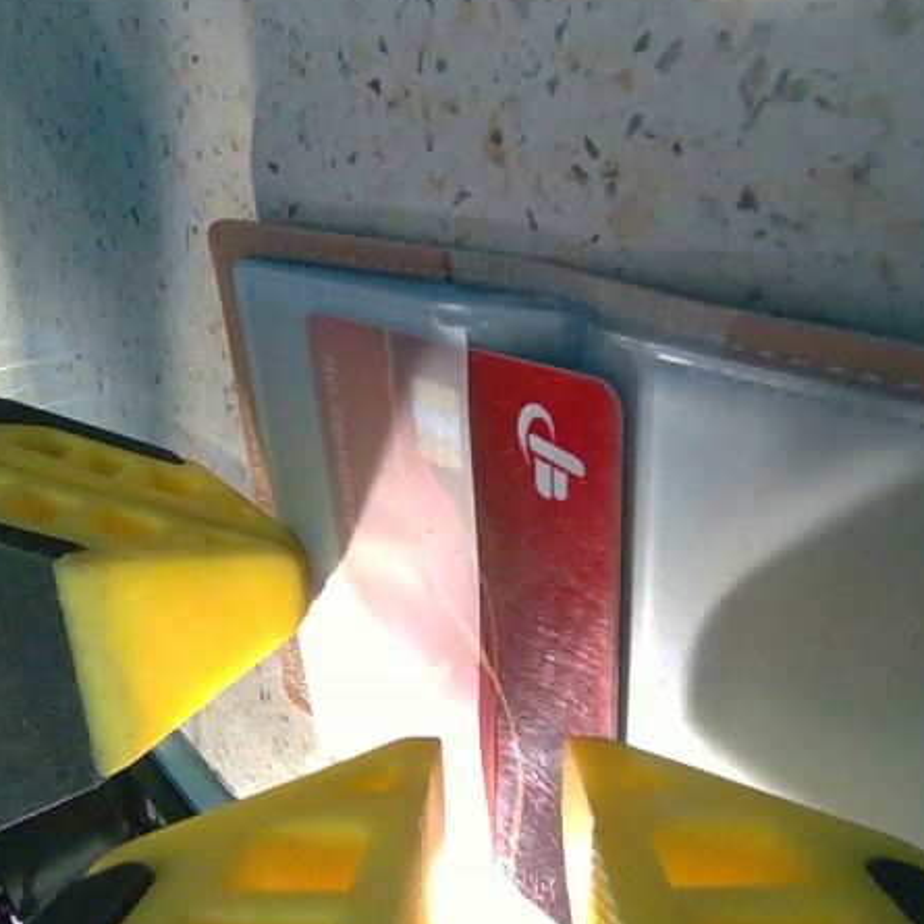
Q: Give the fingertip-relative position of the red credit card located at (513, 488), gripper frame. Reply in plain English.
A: Roughly 0.1 centimeters to the right, 2.9 centimeters up and 1.7 centimeters forward.
